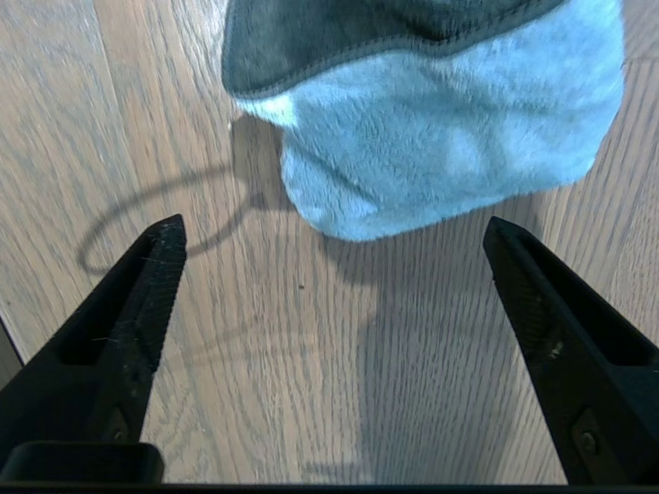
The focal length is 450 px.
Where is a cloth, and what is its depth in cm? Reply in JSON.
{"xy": [443, 138], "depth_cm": 15.7}
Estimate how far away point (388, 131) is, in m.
0.161
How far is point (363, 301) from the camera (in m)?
0.264
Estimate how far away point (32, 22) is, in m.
0.196
